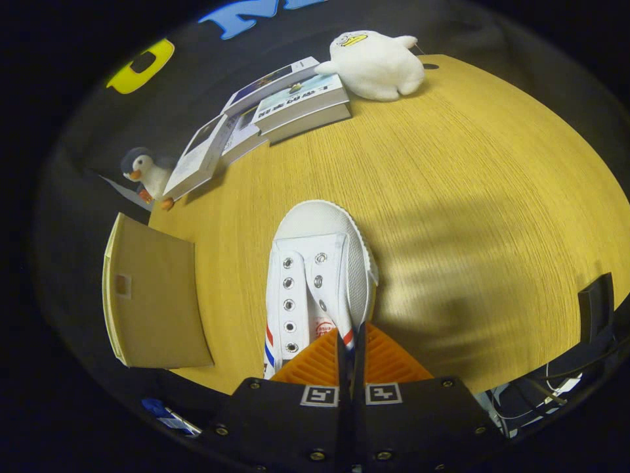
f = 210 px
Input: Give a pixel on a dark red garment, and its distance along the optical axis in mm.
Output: not in frame
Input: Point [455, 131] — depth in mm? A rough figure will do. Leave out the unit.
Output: 219
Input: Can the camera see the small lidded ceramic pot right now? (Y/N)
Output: N
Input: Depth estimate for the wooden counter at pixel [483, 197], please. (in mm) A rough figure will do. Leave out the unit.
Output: 180
